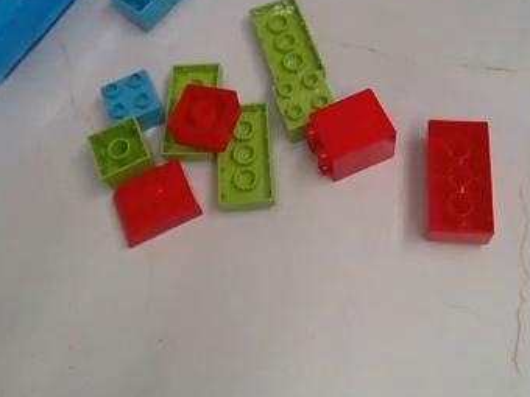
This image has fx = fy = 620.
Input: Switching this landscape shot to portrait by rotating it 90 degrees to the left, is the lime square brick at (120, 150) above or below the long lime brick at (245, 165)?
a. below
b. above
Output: a.
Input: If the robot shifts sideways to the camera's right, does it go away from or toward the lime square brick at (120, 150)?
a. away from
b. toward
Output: a.
